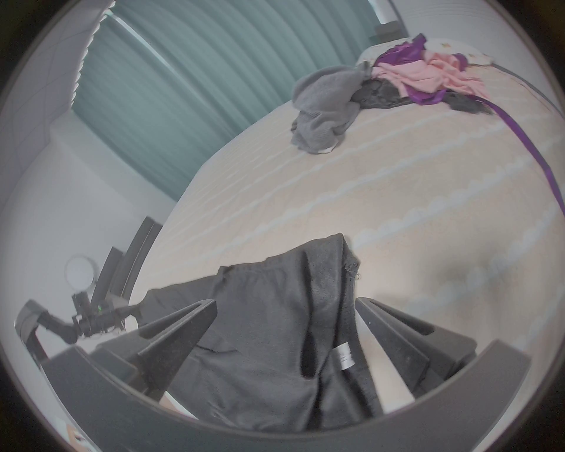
point (x=173, y=292) or point (x=149, y=298) nearer to camera
point (x=173, y=292)
For point (x=288, y=166) and point (x=288, y=298), how much farther from the camera is the first? Report lengths in inches. Number only.
6.5
If I'm looking through this camera, how far away is point (x=180, y=334)? Report lengths in inches. Number only.
2.0
Compute the depth of point (x=202, y=348) in camera coordinates. Report lengths in inches. Number only.
6.3
How far is point (x=238, y=97) from where the picture was taken? Report lengths in inches. Number only.
43.3
